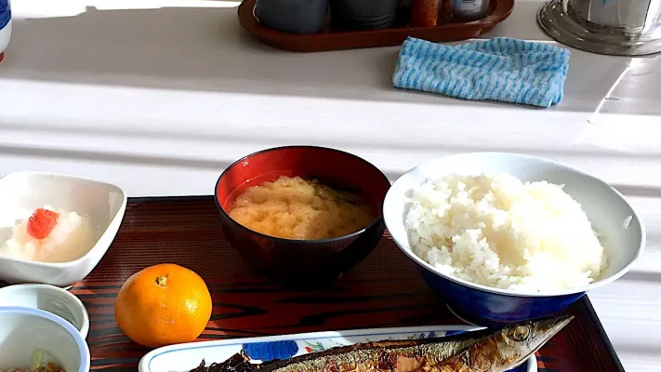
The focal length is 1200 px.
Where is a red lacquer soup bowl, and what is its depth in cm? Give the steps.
Pixel: (293, 250)
Edges: (218, 213), (380, 213)
Apparent span = 380 - 218 = 162 px
Actual span ≈ 11.0 cm
Distance from the camera = focal length · actual span / apparent span = 1200 · 11.0 / 162 = 81.5 cm
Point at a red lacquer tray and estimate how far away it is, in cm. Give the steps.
Pixel: (376, 35)
Edges: (243, 28), (510, 13)
Apparent span = √((510 - 243)² + (28 - 13)²) = 267 px
Actual span ≈ 24.4 cm
Distance from the camera = focal length · actual span / apparent span = 1200 · 24.4 / 267 = 109.7 cm
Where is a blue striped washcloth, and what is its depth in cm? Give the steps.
Pixel: (485, 70)
Edges: (396, 66), (567, 73)
Apparent span = √((567 - 396)² + (73 - 66)²) = 171 px
Actual span ≈ 14.7 cm
Distance from the camera = focal length · actual span / apparent span = 1200 · 14.7 / 171 = 103.2 cm
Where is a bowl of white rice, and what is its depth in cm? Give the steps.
Pixel: (511, 232)
Edges: (385, 218), (641, 249)
Apparent span = √((641 - 385)² + (249 - 218)²) = 258 px
Actual span ≈ 17.0 cm
Distance from the camera = focal length · actual span / apparent span = 1200 · 17.0 / 258 = 79.1 cm
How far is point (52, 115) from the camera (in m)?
1.03
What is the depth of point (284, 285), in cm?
82.2
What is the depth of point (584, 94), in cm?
103.2
